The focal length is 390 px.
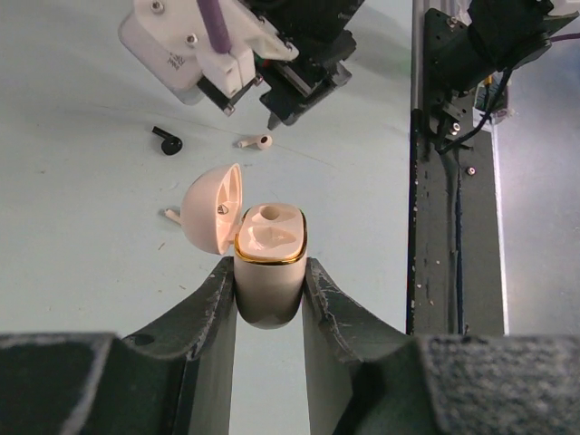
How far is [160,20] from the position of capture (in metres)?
0.159

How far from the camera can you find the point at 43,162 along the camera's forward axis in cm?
29.7

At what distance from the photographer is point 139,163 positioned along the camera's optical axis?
1.073ft

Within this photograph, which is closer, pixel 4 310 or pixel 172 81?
pixel 172 81

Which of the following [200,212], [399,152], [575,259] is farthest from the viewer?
[575,259]

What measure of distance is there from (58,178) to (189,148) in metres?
0.109

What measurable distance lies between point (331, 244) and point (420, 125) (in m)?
0.200

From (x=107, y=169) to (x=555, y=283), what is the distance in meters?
0.513

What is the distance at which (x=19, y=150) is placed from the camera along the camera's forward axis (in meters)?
0.293

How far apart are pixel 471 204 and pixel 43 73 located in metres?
0.455

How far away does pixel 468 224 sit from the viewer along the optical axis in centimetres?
45.1

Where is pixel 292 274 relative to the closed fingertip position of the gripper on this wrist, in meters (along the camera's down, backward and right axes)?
(-0.002, 0.033, 0.007)

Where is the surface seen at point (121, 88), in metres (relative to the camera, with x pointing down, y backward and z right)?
(-0.114, -0.339, -0.149)

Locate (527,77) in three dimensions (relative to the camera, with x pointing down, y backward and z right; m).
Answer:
(-0.209, -0.588, 0.354)

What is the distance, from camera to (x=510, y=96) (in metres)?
0.557

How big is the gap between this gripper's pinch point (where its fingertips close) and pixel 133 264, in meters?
0.194

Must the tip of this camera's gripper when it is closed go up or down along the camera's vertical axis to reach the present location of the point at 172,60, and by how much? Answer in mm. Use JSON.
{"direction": "up", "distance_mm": 85}

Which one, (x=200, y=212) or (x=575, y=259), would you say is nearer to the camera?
(x=200, y=212)

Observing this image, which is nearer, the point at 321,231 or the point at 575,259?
the point at 321,231

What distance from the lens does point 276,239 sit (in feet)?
0.402

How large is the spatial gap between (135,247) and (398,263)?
253 mm

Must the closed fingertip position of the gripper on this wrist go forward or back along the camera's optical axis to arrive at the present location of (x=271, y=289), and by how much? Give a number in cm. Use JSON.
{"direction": "back", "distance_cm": 3.3}

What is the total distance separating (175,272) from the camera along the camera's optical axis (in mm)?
313

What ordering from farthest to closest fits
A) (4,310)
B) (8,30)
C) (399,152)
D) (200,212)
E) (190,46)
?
1. (399,152)
2. (8,30)
3. (4,310)
4. (190,46)
5. (200,212)

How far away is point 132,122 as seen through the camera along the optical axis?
0.334 metres

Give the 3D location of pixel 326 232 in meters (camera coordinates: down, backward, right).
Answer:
(0.014, -0.380, 0.035)

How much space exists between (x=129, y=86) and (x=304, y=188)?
7.28 inches
